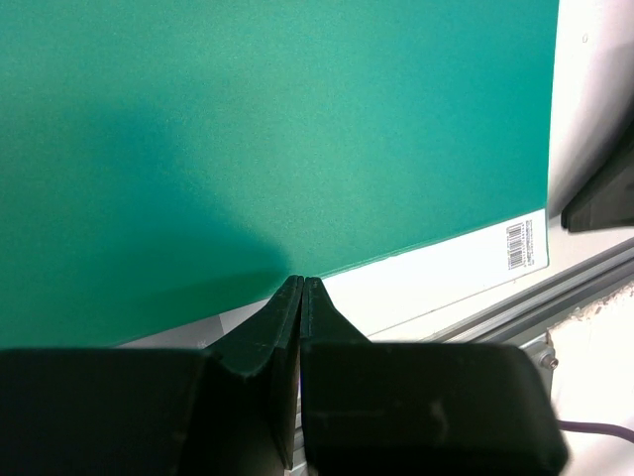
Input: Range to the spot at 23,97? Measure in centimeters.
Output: That's 11.7 centimeters.
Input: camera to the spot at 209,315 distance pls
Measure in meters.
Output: Estimated at 0.161 meters.
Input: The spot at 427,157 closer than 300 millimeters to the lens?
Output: yep
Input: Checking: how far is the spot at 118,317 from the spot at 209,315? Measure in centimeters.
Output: Estimated: 3.4 centimeters.
